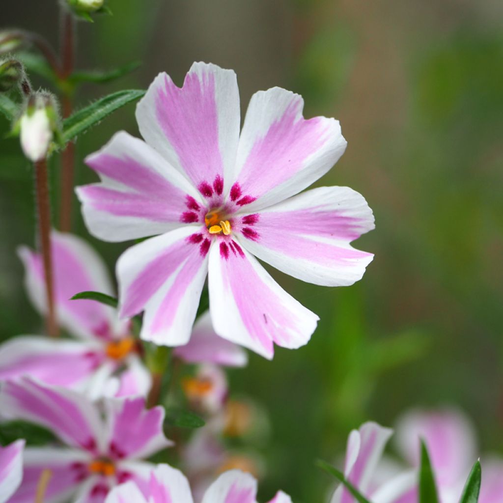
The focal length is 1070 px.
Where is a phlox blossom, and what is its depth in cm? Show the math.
Location: (224, 209)
Edge pixels: (137, 107), (316, 322)
Span in pixels = √((316 - 137)² + (322 - 107)²) = 280 px
Physical span ≈ 1.8 cm
Distance = focal length × physical span / span in pixels = 1070 × 1.8 / 280 = 6.9 cm
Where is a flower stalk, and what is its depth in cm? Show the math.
Location: (46, 238)
Edge pixels: (40, 160), (52, 335)
Span in pixels = √((52 - 40)² + (335 - 160)²) = 175 px
Physical span ≈ 1.3 cm
Distance = focal length × physical span / span in pixels = 1070 × 1.3 / 175 = 7.9 cm
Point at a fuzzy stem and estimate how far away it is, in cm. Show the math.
Location: (67, 113)
Edge pixels: (65, 231), (67, 11)
Span in pixels = √((67 - 65)² + (231 - 11)²) = 220 px
Physical span ≈ 1.8 cm
Distance = focal length × physical span / span in pixels = 1070 × 1.8 / 220 = 8.8 cm
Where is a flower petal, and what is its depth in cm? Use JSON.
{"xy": [313, 236], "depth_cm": 7.3}
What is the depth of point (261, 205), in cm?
7.4
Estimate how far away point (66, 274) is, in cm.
8.9
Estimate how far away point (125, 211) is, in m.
0.07
